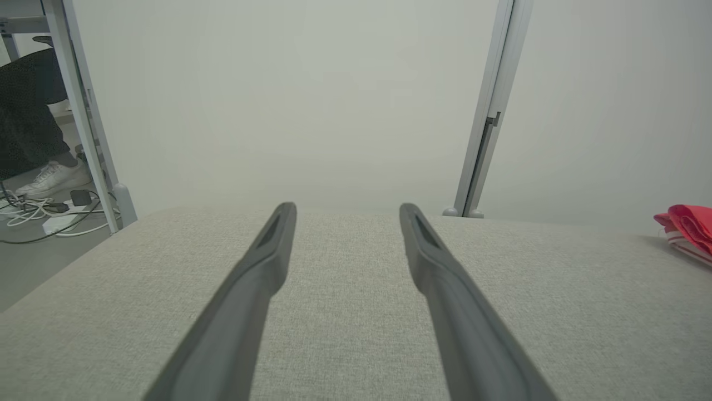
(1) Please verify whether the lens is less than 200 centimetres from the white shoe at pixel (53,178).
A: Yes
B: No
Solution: A: Yes
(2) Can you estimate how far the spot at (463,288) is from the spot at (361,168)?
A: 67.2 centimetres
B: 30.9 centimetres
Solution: A: 67.2 centimetres
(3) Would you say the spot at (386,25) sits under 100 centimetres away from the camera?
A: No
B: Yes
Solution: B: Yes
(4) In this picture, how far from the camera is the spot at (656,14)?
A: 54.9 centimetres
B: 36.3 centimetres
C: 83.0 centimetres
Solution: A: 54.9 centimetres
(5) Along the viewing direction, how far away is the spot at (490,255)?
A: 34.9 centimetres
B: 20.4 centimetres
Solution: A: 34.9 centimetres
